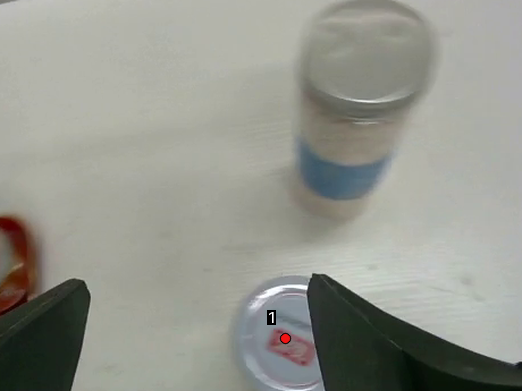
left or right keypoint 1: Right
